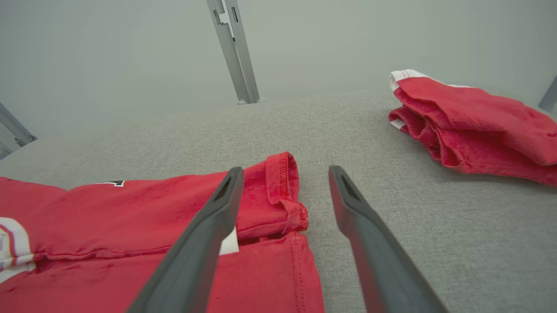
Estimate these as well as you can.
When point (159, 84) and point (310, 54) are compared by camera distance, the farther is point (159, 84).
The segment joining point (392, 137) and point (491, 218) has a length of 12.5 centimetres.
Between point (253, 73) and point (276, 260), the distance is 61.7 centimetres.
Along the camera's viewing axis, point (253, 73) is 66.4 centimetres out.
